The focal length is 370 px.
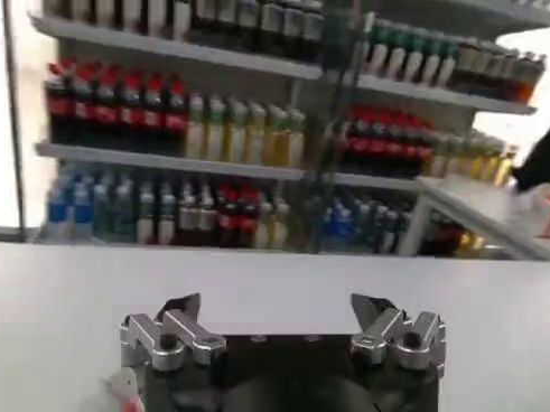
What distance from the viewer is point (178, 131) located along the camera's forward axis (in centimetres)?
123.3

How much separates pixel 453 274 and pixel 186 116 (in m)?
0.937

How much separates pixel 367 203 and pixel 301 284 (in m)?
1.114

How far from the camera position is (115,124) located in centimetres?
116.9

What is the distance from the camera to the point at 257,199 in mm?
1401

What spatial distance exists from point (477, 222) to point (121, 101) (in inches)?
45.12

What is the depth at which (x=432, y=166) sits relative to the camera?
1544 millimetres

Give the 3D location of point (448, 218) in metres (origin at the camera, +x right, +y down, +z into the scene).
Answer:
(0.755, 0.057, 1.647)

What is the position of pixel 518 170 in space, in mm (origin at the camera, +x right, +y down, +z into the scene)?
(913, -132, 1431)

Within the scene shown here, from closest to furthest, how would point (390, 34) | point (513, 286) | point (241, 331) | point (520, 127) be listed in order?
point (241, 331)
point (513, 286)
point (390, 34)
point (520, 127)

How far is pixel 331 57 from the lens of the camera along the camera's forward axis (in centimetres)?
124.2

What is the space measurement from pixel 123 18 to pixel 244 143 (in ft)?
1.753

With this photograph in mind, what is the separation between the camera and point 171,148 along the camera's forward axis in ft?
4.098

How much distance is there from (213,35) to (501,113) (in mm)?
1243

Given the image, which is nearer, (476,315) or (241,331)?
(241,331)

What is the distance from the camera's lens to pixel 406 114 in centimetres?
163.2

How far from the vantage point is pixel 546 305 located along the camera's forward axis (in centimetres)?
61.4

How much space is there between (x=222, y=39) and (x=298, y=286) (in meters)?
0.976

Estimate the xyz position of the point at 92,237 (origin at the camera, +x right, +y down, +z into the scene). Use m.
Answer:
(-0.639, 0.111, 1.256)

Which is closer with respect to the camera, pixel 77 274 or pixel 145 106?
pixel 77 274

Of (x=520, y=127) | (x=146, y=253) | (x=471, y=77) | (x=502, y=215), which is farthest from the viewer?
(x=520, y=127)

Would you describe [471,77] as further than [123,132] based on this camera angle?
Yes

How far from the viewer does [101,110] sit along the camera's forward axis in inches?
44.50
